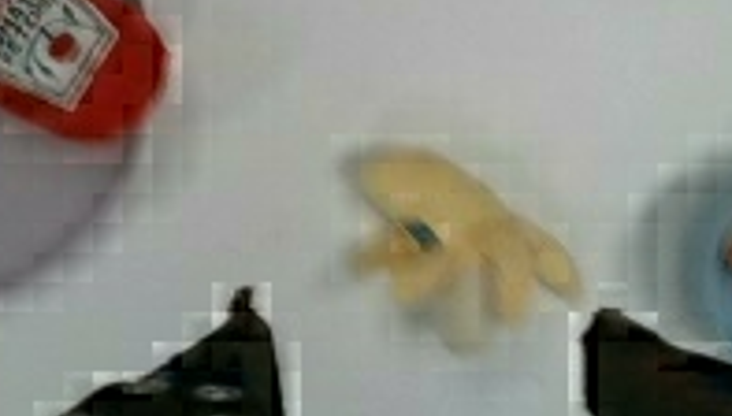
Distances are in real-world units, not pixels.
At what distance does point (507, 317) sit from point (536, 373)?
0.105 feet

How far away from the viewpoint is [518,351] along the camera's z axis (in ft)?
1.928

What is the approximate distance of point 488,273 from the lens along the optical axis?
1.902ft

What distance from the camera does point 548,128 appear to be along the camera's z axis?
584 millimetres

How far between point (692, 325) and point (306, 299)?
0.193m

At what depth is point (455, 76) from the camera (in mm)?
575

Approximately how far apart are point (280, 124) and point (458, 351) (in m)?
0.143

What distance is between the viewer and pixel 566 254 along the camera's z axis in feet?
1.918

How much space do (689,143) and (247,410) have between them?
50.2cm

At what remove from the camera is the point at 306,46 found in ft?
1.849

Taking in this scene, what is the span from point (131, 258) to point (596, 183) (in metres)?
0.232

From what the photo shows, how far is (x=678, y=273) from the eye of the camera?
598 mm

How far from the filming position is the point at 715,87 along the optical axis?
597 mm

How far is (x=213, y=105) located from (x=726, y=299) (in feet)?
0.892

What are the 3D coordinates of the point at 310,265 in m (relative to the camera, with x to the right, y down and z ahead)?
(-0.027, 0.028, 0.567)

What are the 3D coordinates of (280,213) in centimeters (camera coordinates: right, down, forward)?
(-4.2, 0.3, 56.4)

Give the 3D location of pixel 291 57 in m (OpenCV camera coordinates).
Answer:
(-0.036, -0.074, 0.562)

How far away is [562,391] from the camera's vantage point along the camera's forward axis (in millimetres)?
593
